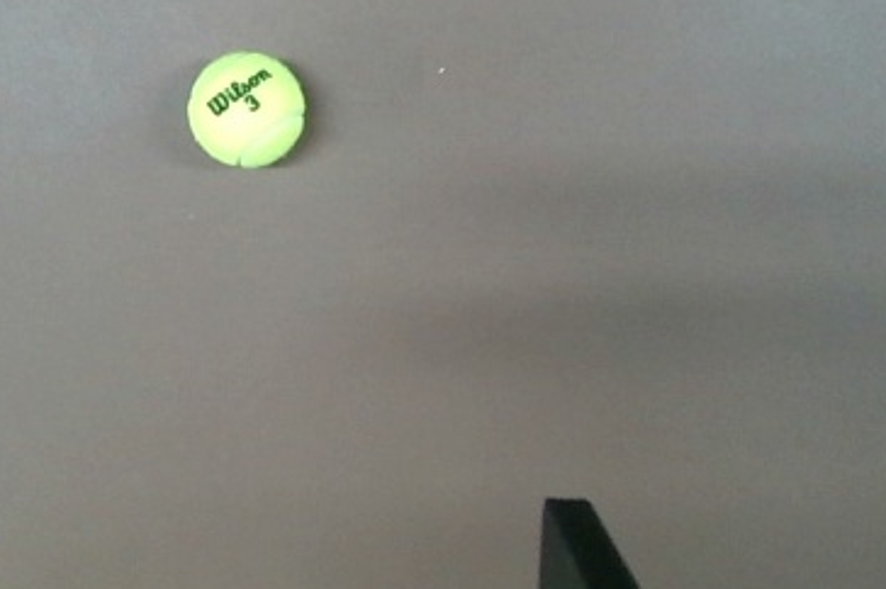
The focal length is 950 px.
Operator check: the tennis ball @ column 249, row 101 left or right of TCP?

left

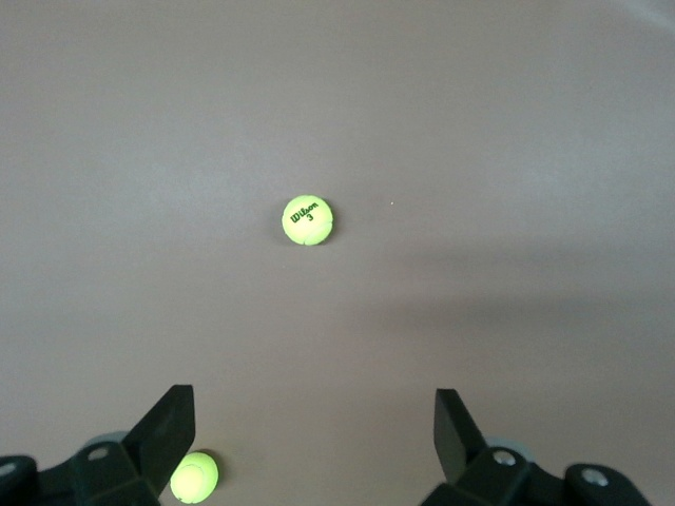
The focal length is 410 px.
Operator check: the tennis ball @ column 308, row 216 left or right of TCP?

left

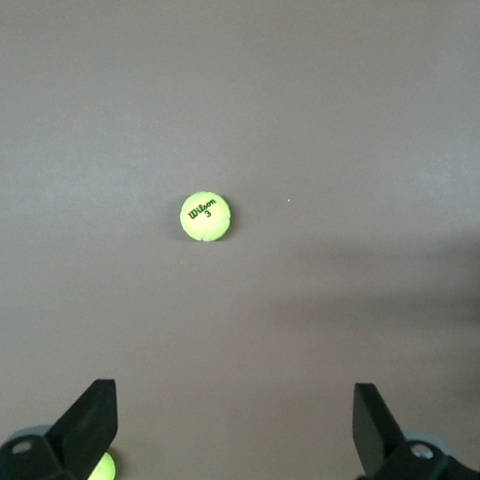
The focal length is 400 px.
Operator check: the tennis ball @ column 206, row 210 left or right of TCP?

left

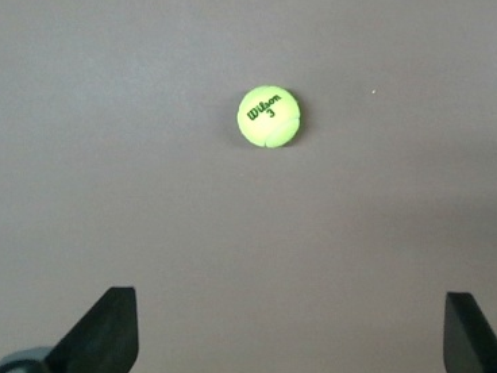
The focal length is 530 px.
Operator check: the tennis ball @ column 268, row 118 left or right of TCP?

left

